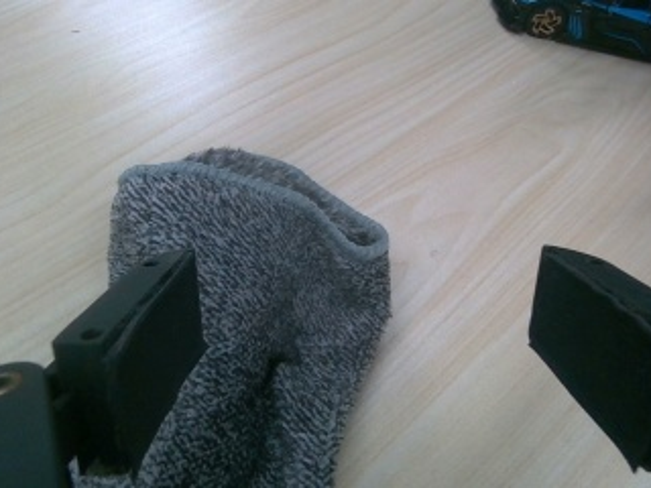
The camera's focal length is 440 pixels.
Prompt: Distance from pixel (442,299) to the sock at (269,336) (cm)? Return JSON.
Response: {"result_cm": 8.3}

Prompt: If I'm looking through this camera, how far away is the sock at (269,336) (cm)? Return JSON.
Response: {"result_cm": 14.0}

Prompt: Relative to the camera, is pixel (438,387) nearer than pixel (367,263)? Return JSON.
Response: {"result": false}

Prompt: Tell me the distance between pixel (367,263) and pixel (27,23). [cm] Return JSON.
Response: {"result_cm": 25.5}

Prompt: Estimate how far from the lens pixel (605,210) is. [cm] Return JSON.
Response: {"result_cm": 21.6}

Prompt: Give the range difference of pixel (27,23) relative to pixel (442,299). [cm] Return JSON.
Response: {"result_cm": 6.7}

Prompt: How far does pixel (617,308) lie from the point of view of this shot (cm)? Return JSON.
Response: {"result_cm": 7.2}

